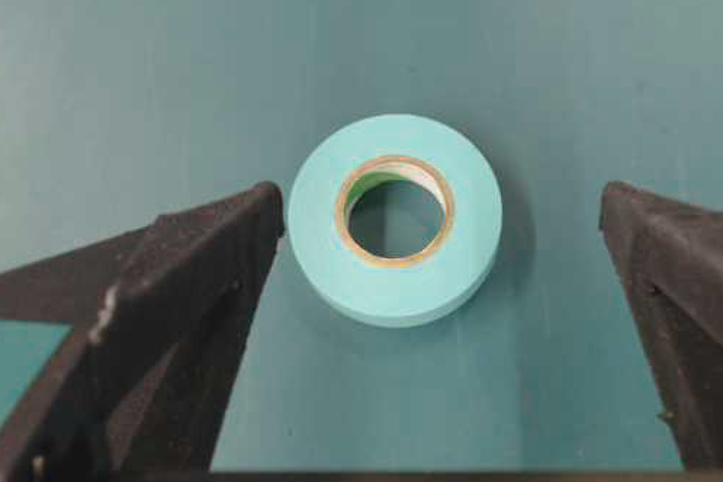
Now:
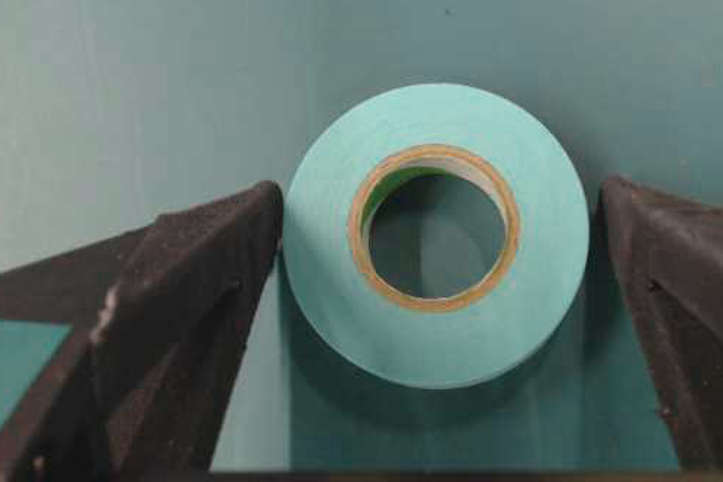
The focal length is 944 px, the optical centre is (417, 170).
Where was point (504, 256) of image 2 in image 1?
[443, 231]
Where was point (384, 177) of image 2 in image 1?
[361, 177]
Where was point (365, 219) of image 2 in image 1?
[347, 206]
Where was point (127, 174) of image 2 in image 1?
[174, 175]
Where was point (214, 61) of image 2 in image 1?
[240, 98]
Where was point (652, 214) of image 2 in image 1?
on the gripper
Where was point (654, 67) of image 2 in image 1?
[551, 111]
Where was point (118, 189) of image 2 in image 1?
[167, 185]
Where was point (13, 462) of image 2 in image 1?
on the gripper
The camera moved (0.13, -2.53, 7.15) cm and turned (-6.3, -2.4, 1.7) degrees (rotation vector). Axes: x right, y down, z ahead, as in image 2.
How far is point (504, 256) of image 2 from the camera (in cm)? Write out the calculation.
In image 1: (443, 231)
Lens distortion: small
Without the rotation = (443, 231) rotated by (6.3, 2.4, -1.7) degrees = (483, 126)
Disparity in y = 126 − 256 = -130 px
Pixels from centre = 126 − 170 = -44 px
Depth = (focal length × move down − pixels from centre × move ahead) / disparity = (944 × (-2.53) − (-44) × 7.15) / (-130) = (-2388.32 − (-314.6)) / (-130) = -2073.72 / (-130) = 16.0 cm
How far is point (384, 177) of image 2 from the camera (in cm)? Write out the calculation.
In image 1: (361, 177)
Lens distortion: small
Without the rotation = (361, 177) rotated by (6.3, 2.4, -1.7) degrees = (399, 74)
Disparity in y = 74 − 177 = -103 px
Pixels from centre = 74 − 170 = -96 px
Depth = (focal length × move down − pixels from centre × move ahead) / disparity = (944 × (-2.53) − (-96) × 7.15) / (-103) = (-2388.32 − (-686.4)) / (-103) = -1701.92 / (-103) = 16.5 cm
